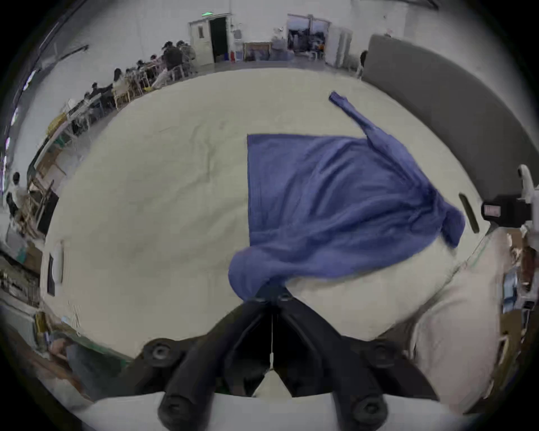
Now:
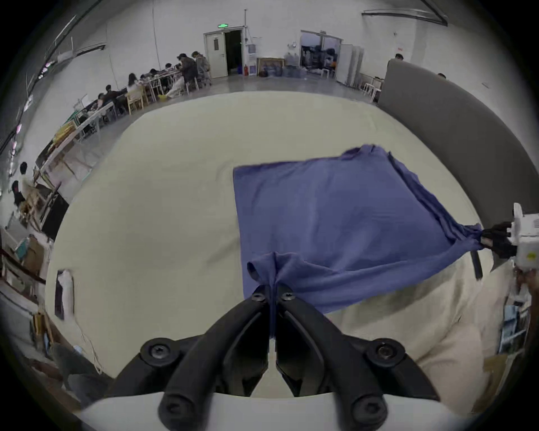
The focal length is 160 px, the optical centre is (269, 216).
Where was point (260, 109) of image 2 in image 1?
[241, 82]
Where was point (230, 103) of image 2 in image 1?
[212, 80]
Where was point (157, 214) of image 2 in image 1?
[140, 169]
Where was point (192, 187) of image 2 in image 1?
[173, 143]
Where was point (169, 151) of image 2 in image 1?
[154, 123]
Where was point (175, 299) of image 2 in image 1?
[148, 236]
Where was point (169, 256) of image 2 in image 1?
[147, 199]
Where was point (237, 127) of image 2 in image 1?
[218, 96]
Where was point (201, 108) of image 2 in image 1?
[185, 87]
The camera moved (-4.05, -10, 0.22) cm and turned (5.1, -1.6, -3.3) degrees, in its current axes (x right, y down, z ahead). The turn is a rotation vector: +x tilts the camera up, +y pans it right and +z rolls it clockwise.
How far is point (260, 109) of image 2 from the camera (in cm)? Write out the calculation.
In image 1: (241, 82)
Lens distortion: too large to triangulate
Depth by eye ≈ 65.9 cm
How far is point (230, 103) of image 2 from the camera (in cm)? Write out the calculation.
In image 1: (212, 80)
Lens distortion: too large to triangulate
Depth by eye ≈ 74.1 cm
